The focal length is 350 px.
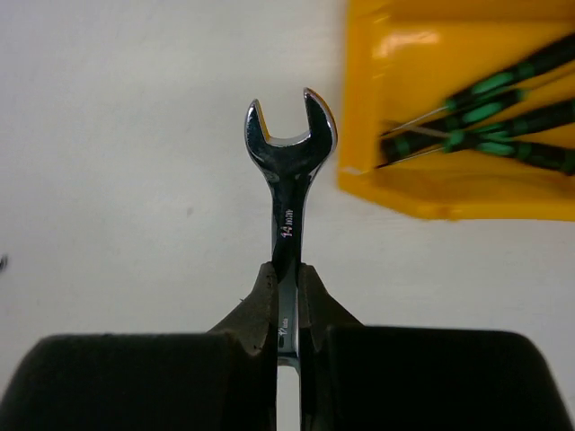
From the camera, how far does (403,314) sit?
12.01 inches

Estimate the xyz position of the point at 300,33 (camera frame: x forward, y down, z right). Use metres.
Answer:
(0.234, -0.123, 0.006)

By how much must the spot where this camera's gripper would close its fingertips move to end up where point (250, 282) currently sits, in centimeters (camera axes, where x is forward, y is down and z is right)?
(15.5, 3.2, -3.4)

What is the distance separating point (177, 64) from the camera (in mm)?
246

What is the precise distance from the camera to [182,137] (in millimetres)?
264

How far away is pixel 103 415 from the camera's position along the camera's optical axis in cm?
3.0

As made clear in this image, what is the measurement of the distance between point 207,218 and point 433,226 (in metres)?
0.179

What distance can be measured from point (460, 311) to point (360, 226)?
0.118 meters

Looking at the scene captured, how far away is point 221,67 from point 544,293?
31.1 cm

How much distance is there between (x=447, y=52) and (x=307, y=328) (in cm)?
22.4

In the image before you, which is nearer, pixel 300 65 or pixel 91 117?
pixel 300 65

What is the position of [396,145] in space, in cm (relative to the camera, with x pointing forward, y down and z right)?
(23.7, -4.8, 7.0)

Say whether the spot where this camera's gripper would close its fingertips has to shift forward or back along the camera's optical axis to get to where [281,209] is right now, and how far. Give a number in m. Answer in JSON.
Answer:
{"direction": "back", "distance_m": 0.025}

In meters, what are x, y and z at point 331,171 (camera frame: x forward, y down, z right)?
(0.266, -0.034, 0.029)

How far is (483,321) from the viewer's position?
30.2cm

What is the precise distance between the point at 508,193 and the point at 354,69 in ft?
0.374

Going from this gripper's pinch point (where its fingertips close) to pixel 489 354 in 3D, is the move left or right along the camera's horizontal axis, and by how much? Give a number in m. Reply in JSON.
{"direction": "right", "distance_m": 0.021}

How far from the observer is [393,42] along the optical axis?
0.757 feet

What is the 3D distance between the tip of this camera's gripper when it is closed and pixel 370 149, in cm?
10.4

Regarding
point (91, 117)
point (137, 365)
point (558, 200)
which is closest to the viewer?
point (137, 365)

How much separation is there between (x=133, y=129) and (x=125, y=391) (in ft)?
0.877

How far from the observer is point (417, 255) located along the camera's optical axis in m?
0.285

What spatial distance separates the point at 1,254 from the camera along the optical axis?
0.309 m

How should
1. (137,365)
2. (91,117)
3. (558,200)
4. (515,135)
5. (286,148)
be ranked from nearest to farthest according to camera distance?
(137,365)
(286,148)
(558,200)
(515,135)
(91,117)

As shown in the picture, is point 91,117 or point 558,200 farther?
point 91,117

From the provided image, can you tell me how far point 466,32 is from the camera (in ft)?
0.743

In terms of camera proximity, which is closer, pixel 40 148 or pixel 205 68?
pixel 205 68
